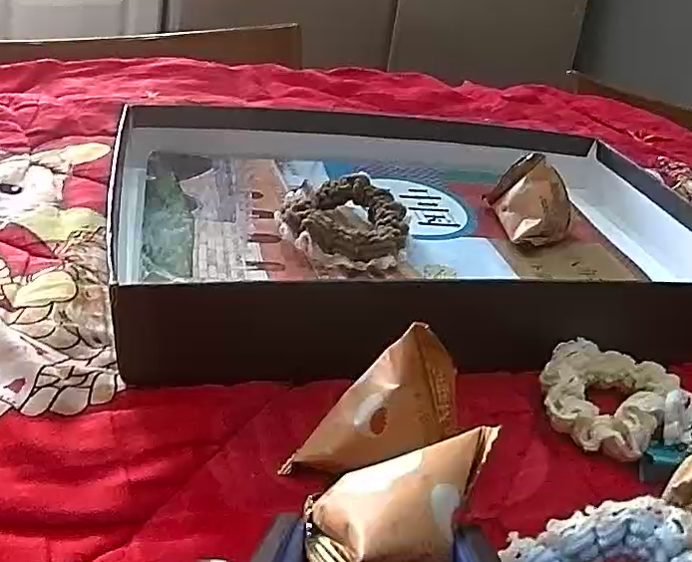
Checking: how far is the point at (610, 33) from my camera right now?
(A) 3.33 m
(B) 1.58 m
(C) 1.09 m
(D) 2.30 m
(B) 1.58 m

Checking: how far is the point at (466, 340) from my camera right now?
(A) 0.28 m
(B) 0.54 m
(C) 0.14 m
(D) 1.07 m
(A) 0.28 m

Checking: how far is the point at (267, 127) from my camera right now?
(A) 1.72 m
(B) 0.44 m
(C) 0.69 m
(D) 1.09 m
(B) 0.44 m

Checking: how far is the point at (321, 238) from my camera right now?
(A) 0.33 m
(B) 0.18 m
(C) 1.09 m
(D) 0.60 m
(A) 0.33 m

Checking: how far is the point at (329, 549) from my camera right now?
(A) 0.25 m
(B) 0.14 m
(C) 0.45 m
(B) 0.14 m

